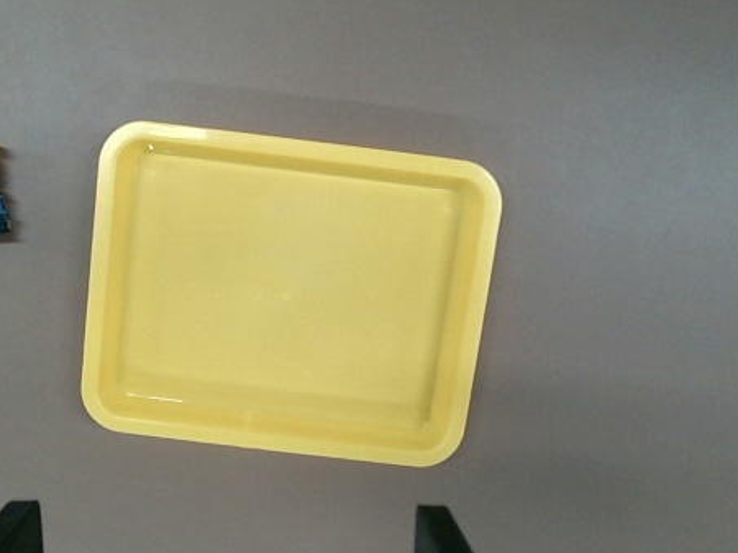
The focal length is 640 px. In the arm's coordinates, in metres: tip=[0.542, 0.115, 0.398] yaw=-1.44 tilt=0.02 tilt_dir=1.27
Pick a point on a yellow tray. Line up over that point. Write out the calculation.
Yellow tray: pixel (286, 291)
Spot straight below the gripper: (271, 309)
Error right in the image ≈ 0.013 m
Error up in the image ≈ 0.015 m
Image right, in the arm's axes = (cos(yaw), sin(yaw)) = (cos(-1.44), sin(-1.44)) = (0.130, -0.991)
Image up, in the arm's axes = (-sin(yaw), cos(yaw)) = (0.991, 0.130)
Move = error right × image right + error up × image up = 0.013 × (0.130, -0.991) + 0.015 × (0.991, 0.130) = (0.017, -0.011) m
Goal = tip + move = (0.542, 0.115) + (0.017, -0.011) = (0.559, 0.104) m
Distance to move = √(0.017² + (-0.011)²) = 0.02025 m
Lined up before the move (within 0.02 m)? 0.02025 ≥ 0.02, so no
